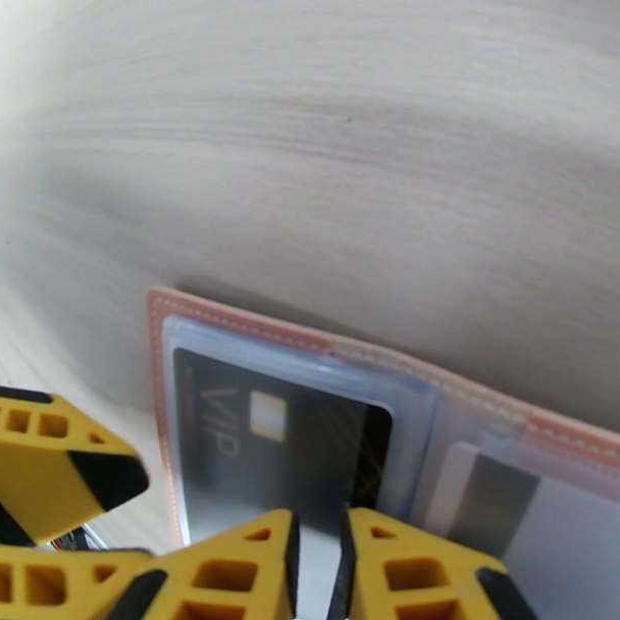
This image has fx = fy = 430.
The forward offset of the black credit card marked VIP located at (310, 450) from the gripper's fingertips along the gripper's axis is 0.9 cm.
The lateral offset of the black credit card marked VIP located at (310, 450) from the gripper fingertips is 0.6 cm to the left.
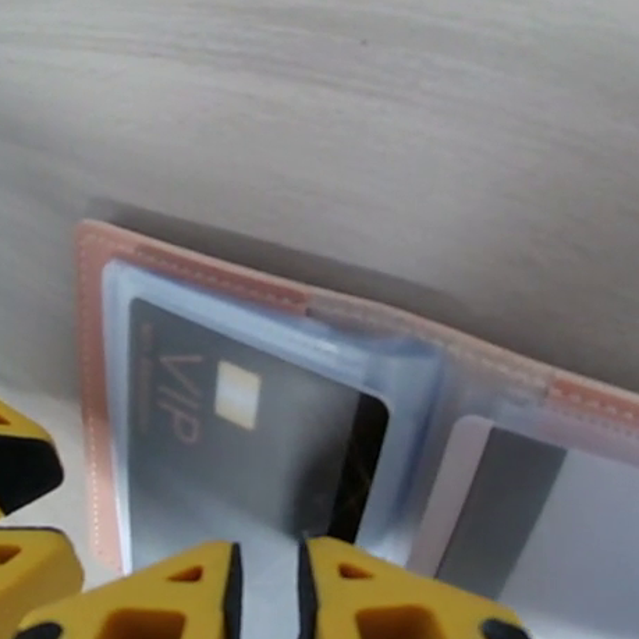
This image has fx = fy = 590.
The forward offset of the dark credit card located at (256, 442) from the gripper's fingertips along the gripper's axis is 2.2 cm.
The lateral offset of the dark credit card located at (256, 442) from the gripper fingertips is 0.6 cm to the left.
